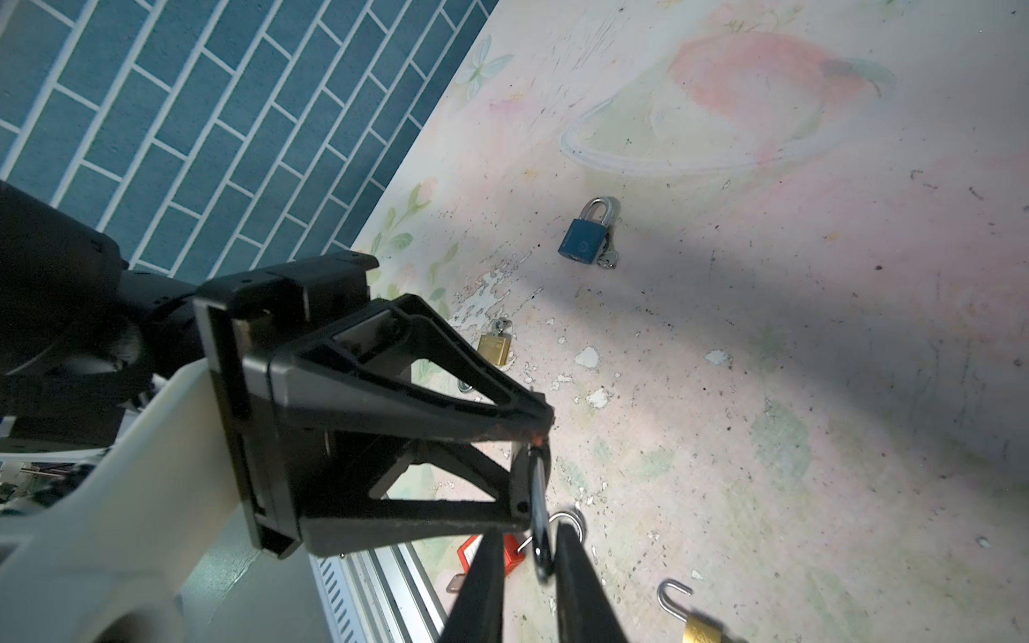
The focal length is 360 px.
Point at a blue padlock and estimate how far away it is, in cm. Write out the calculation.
Pixel: (584, 244)
Edge pixels: (575, 260), (606, 197)
Apparent size = sqrt((606 - 575)^2 + (260 - 197)^2) = 70 px
True size ≈ 7.2 cm
Depth = focal length * true size / apparent size = 360 * 7.2 / 70 = 37.0 cm
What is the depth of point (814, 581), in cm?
20.5
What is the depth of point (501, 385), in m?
0.13
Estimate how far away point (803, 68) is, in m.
0.29
